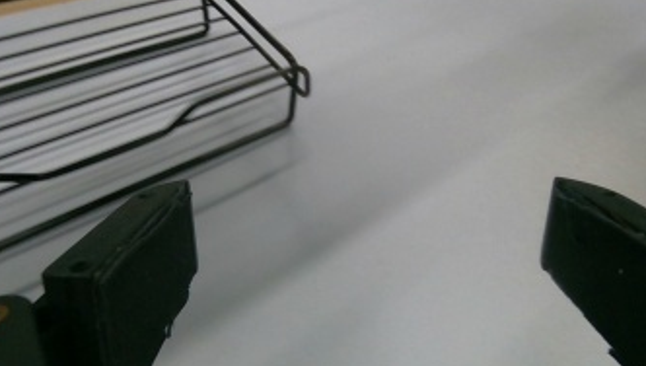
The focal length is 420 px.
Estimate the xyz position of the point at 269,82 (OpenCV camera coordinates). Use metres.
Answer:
(-0.034, -0.064, 0.268)

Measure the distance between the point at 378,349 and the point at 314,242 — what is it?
5.5cm

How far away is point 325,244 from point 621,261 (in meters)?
0.136

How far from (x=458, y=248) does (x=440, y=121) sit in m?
0.089

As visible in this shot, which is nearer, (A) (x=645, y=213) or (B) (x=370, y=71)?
(A) (x=645, y=213)

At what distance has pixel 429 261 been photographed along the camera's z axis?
19.8 centimetres

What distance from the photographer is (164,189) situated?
8.9 centimetres

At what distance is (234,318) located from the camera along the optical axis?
0.569ft

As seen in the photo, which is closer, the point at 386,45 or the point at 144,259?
the point at 144,259

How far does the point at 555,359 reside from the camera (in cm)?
17.4

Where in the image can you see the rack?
[290, 78]

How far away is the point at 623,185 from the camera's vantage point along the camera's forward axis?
239mm

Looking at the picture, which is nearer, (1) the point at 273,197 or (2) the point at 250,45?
(1) the point at 273,197

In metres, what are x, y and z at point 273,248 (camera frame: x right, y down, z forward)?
(-0.023, 0.030, 0.195)

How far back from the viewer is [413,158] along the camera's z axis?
238 millimetres

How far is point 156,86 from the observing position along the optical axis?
0.256 m

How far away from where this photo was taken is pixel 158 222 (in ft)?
0.253

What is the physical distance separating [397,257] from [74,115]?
0.630 ft
